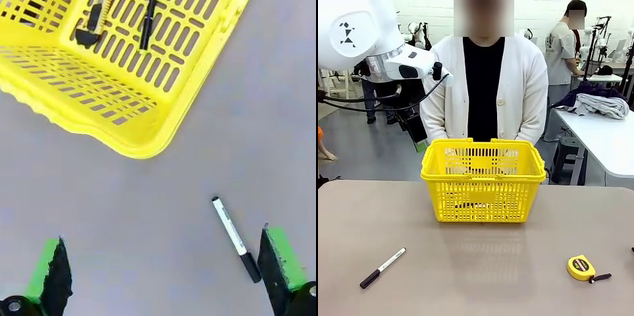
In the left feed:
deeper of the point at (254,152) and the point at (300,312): the point at (254,152)
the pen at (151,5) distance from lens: 415 mm
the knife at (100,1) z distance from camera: 427 mm
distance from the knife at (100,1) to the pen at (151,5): 71 mm
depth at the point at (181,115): 258 mm
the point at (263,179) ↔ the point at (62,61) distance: 291 mm
